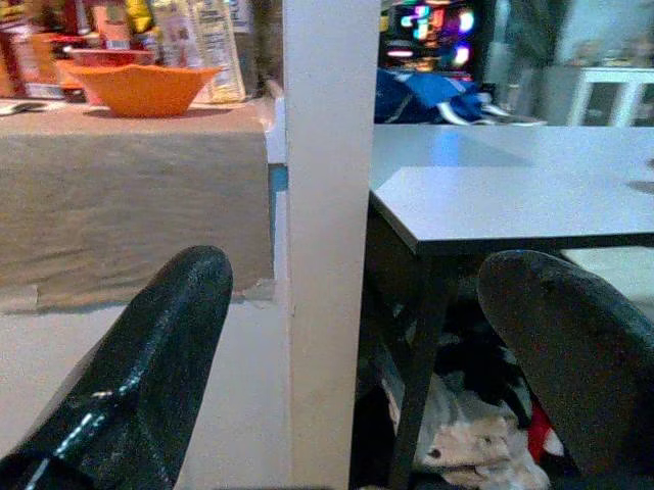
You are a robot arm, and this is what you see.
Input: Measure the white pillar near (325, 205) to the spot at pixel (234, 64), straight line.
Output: 0.407 m.
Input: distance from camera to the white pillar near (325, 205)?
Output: 0.487 m.
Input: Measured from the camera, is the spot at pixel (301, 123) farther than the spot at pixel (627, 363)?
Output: Yes.
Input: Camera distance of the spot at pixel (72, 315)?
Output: 0.519 m.
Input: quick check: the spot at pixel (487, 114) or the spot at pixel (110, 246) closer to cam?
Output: The spot at pixel (110, 246).
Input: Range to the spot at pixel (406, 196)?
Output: 0.499 m.
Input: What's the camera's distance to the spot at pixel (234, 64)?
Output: 0.739 m.
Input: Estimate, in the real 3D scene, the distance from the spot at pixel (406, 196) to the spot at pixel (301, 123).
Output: 0.153 m.
